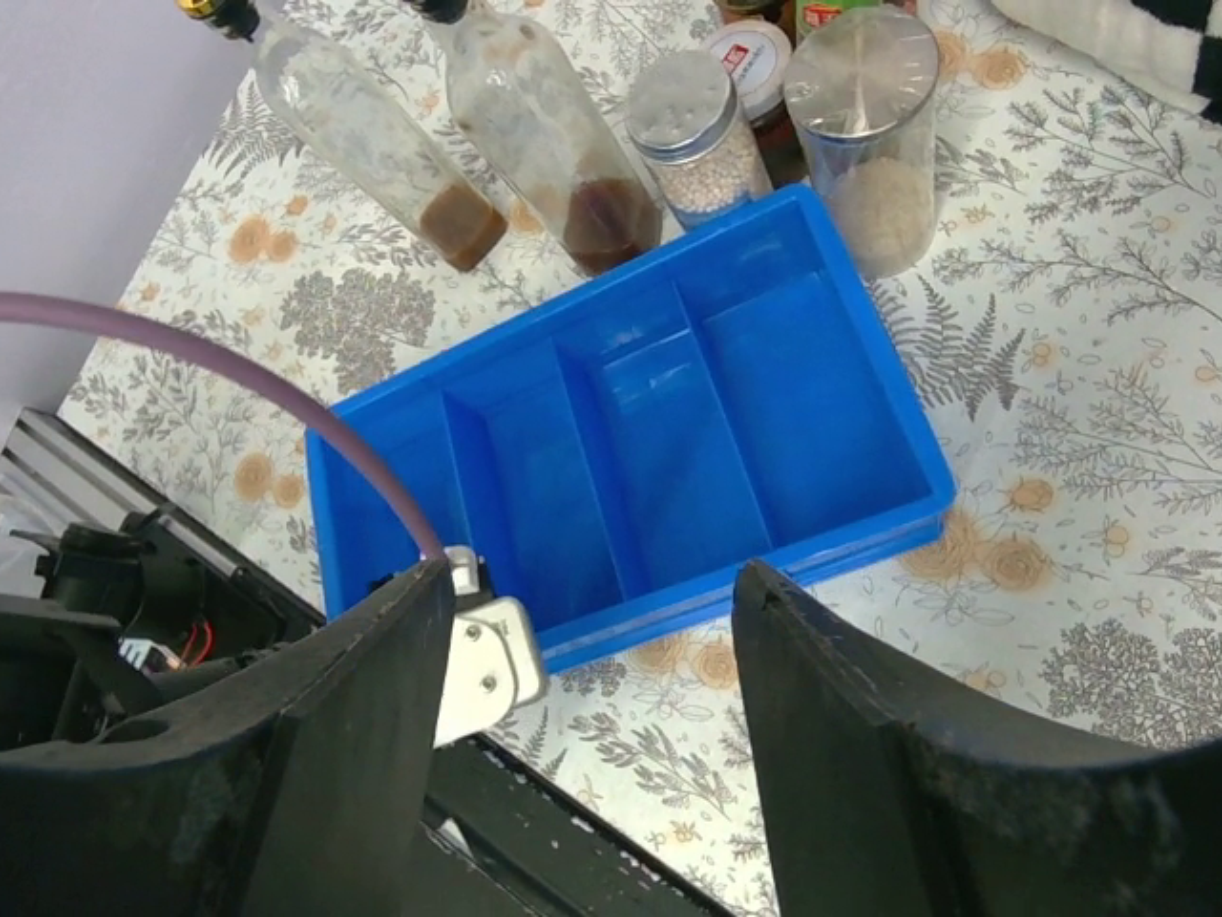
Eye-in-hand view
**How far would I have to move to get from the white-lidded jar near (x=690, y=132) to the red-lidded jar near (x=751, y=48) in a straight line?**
Around 0.106 m

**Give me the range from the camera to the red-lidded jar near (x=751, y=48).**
Around 0.467 m

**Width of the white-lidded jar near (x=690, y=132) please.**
Around 0.053 m

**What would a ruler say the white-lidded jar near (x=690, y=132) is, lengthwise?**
Around 0.083 m

